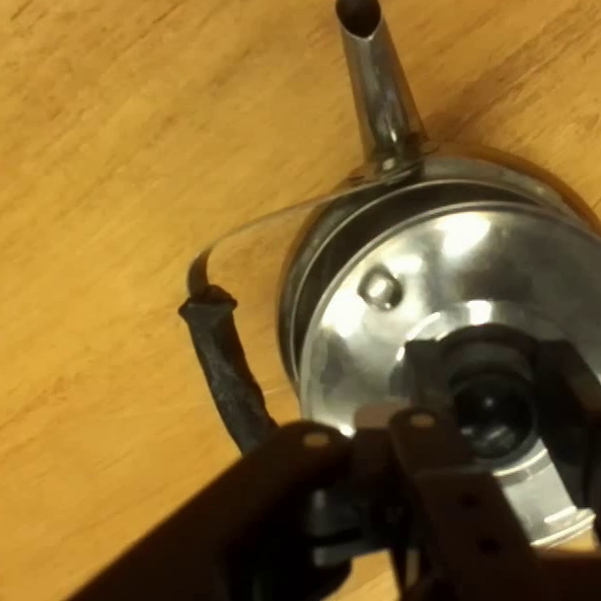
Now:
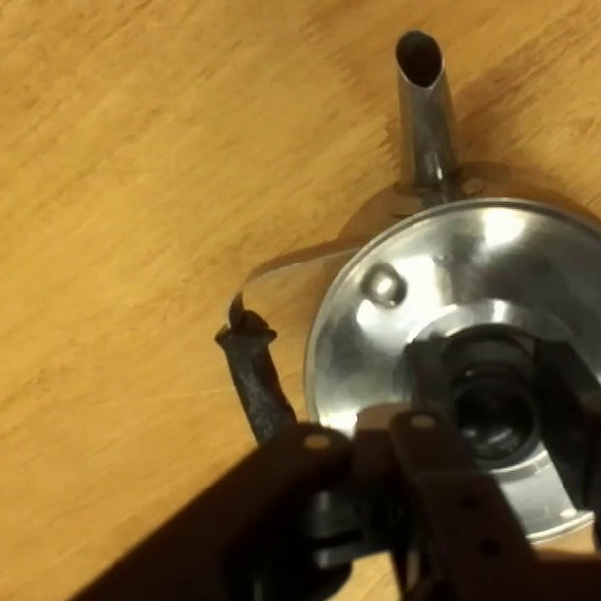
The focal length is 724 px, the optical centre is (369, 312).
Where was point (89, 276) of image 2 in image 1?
[106, 282]
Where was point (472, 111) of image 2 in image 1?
[476, 110]
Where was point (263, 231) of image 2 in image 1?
[274, 234]
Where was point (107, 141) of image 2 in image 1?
[125, 148]
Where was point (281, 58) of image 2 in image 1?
[290, 64]
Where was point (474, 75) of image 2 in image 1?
[476, 75]
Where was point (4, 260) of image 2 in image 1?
[26, 266]
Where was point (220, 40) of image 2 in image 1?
[232, 49]
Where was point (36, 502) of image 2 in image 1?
[48, 518]
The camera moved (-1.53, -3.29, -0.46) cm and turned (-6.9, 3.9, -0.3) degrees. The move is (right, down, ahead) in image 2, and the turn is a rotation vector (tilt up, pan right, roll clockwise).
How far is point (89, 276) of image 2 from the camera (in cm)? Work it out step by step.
Same point in image 1: (106, 282)
Lens distortion: small
With the camera's turn undone = (106, 282) rotated by (6.9, -3.9, 0.3) degrees = (45, 190)
Parallax in y = 190 − 276 = -86 px
Pixels from centre = 190 − 312 = -122 px
Depth = (focal length × move down − pixels from centre × move ahead) ÷ parallax = (724 × (-3.29) − (-122) × (-0.46)) ÷ (-86) = (-2381.96 − 56.12) ÷ (-86) = -2438.08 ÷ (-86) = 28.3 cm
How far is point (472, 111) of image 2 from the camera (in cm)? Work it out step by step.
Same point in image 1: (476, 110)
Lens distortion: small
With the camera's turn undone = (476, 110) rotated by (6.9, -3.9, 0.3) degrees = (431, 15)
Parallax in y = 15 − 111 = -96 px
Pixels from centre = 15 − 312 = -297 px
Depth = (focal length × move down − pixels from centre × move ahead) ÷ parallax = (724 × (-3.29) − (-297) × (-0.46)) ÷ (-96) = (-2381.96 − 136.62) ÷ (-96) = -2518.58 ÷ (-96) = 26.2 cm
